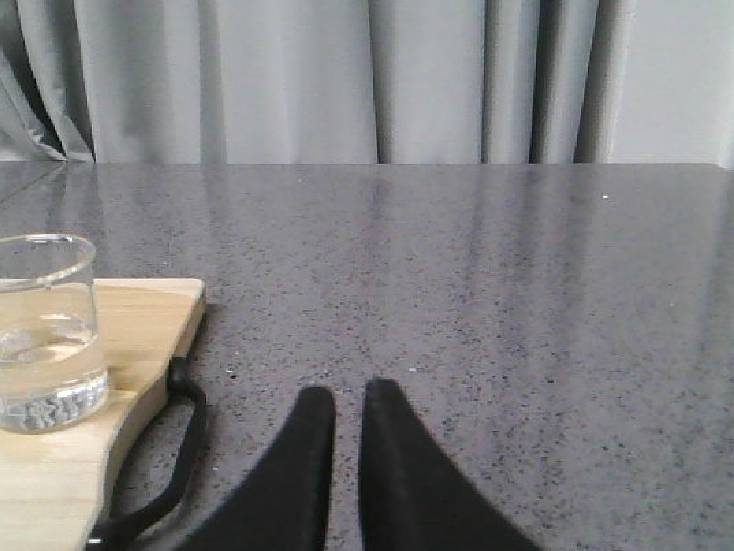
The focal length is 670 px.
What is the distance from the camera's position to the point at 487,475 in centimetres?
25.4

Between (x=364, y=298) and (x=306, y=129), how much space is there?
0.34 m

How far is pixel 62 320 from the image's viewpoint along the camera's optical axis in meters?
0.24

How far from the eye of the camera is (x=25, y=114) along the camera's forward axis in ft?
2.16

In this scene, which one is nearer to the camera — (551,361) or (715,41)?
(551,361)

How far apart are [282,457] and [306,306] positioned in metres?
0.30

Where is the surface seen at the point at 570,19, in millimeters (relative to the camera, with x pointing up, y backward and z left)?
(251, -654, -199)

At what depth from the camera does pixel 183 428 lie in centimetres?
27.9

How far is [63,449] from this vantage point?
236mm

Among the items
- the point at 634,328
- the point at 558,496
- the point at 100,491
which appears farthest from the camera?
the point at 634,328

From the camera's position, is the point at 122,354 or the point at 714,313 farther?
the point at 714,313

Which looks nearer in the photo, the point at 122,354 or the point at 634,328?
the point at 122,354

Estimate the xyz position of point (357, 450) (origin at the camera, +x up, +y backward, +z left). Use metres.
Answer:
(-0.069, -0.267, 0.004)

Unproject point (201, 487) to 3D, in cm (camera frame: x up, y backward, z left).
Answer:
(-7.6, -24.5, 6.0)

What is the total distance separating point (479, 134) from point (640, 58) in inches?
6.76

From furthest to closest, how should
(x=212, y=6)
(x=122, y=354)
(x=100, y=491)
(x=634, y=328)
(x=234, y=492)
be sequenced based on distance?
(x=212, y=6), (x=634, y=328), (x=122, y=354), (x=100, y=491), (x=234, y=492)

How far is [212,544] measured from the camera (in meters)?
0.07

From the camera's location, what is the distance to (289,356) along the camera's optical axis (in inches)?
13.08

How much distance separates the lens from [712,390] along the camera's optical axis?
12.17 inches

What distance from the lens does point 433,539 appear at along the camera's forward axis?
0.248ft

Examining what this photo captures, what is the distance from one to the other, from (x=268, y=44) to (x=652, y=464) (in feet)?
1.76

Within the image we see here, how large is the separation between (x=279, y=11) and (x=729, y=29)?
1.430ft

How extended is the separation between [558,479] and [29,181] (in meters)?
0.56
